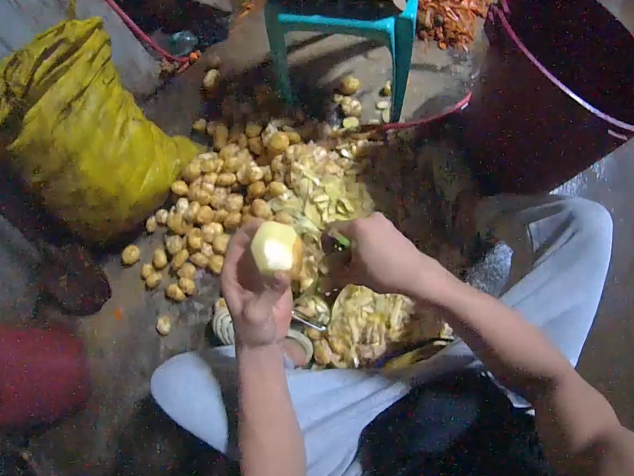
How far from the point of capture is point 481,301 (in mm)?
340

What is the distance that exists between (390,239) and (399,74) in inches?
22.46

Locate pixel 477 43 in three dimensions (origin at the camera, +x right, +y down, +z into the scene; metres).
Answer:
(0.618, -0.736, 1.029)

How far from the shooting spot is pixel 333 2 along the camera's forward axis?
2.028 feet

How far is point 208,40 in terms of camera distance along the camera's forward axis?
112.8 centimetres

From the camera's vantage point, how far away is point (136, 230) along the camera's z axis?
0.969 m

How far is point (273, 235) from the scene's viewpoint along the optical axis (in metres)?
0.314

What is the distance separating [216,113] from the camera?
107.2 cm

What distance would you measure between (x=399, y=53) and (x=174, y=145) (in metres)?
0.708

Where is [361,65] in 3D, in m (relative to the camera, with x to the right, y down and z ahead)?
(0.154, -0.595, 1.051)

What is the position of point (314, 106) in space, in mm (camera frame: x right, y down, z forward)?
(-7, -423, 1030)

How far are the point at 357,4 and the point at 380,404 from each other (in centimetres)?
77.7

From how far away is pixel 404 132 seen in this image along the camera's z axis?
97.6 cm

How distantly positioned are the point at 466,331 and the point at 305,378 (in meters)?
0.271

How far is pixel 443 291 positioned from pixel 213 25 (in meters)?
1.331

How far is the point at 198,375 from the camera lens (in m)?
0.429

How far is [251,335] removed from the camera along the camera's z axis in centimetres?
33.1
